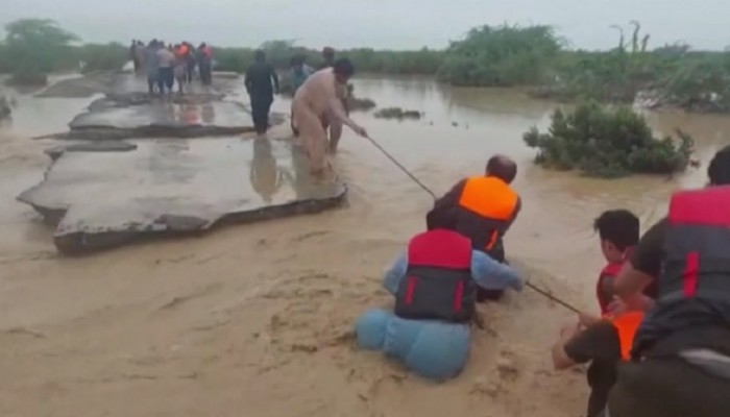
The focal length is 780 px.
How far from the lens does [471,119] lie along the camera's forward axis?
1953cm

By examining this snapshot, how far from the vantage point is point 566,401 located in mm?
3791

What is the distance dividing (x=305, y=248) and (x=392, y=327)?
8.48 ft

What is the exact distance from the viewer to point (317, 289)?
519cm

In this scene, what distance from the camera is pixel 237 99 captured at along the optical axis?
887 inches

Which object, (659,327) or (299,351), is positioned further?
(299,351)

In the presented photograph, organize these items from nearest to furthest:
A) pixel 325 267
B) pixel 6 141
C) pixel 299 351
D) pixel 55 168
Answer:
pixel 299 351 → pixel 325 267 → pixel 55 168 → pixel 6 141

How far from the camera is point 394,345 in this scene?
13.0 feet

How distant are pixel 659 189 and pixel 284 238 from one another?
5.44m

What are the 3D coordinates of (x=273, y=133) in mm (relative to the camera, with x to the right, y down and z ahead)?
(-1623, -1326, 13812)

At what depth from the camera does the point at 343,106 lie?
966 centimetres

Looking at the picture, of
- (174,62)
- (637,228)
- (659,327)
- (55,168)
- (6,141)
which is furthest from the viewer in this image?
(174,62)

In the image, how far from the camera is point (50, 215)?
23.5 feet

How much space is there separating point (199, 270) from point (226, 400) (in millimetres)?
2185

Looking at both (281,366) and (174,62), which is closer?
(281,366)

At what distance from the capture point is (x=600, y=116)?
37.8ft

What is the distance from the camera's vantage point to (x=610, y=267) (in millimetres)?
3523

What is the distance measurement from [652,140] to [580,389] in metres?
7.89

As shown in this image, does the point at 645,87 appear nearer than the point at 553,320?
No

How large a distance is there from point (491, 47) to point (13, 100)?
22.5 meters

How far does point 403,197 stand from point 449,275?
4.95 meters

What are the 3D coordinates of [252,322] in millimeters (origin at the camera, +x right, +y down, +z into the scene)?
(-676, 688, 4680)

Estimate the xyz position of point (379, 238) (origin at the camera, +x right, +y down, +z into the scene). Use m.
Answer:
(0.13, 0.26, 6.91)
